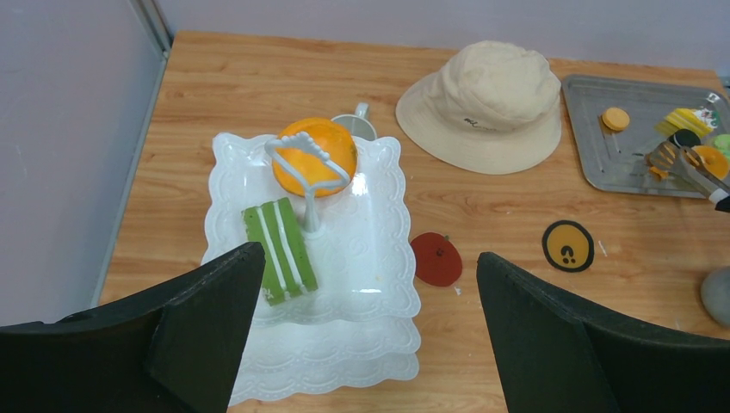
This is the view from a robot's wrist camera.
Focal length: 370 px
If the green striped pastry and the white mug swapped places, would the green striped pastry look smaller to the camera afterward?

yes

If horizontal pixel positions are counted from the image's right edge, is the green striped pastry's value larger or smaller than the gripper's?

larger

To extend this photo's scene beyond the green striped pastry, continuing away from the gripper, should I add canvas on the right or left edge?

left

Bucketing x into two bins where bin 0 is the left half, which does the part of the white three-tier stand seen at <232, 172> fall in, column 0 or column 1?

column 0

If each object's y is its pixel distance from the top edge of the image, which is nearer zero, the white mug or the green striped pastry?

the white mug

